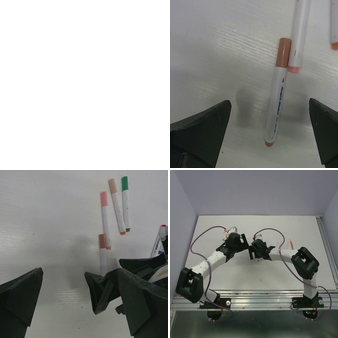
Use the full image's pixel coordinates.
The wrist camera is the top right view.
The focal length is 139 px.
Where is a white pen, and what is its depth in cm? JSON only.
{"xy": [277, 101], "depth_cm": 15.6}
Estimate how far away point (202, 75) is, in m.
0.16
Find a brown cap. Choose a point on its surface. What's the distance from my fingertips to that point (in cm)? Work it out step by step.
Where the fingertips would meet: at (269, 102), depth ~ 14.9 cm
Brown cap: at (283, 52), depth ~ 14.4 cm
Ahead = object depth - fingertip depth = 14.4 - 14.9 = -0.5 cm
Right of the fingertips ~ 1.5 cm
Down from the fingertips ~ -5.3 cm
Total distance = sqrt(ahead**2 + right**2 + down**2) = sqrt((-0.5)**2 + 1.5**2 + (-5.3)**2) = 5.5 cm
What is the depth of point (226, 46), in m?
0.15
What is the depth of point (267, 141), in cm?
16.1
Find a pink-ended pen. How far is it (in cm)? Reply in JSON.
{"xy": [300, 34], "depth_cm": 14.0}
